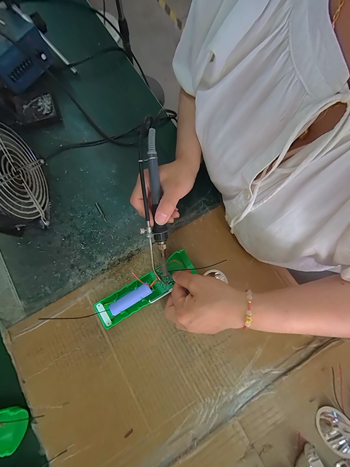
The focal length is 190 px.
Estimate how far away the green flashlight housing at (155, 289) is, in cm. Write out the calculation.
Opposite edges: (100, 319), (190, 260)
True size across the view ≈ 16.3 cm
Size in the image = √((190 − 100)² + (319 − 260)²) = 108 px
Depth = focal length × true size / size in the image = 190 × 16.3 / 108 = 28.7 cm
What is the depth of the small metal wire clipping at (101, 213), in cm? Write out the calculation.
Opposite edges: (95, 202), (106, 222)
True size across the view ≈ 4.0 cm
Size in the image = √((106 − 95)² + (222 − 202)²) = 23 px
Depth = focal length × true size / size in the image = 190 × 4.0 / 23 = 33.0 cm
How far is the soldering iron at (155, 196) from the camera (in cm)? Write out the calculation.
Opposite edges: (144, 120), (164, 282)
True size across the view ≈ 22.4 cm
Size in the image = √((164 − 144)² + (282 − 120)²) = 163 px
Depth = focal length × true size / size in the image = 190 × 22.4 / 163 = 26.1 cm
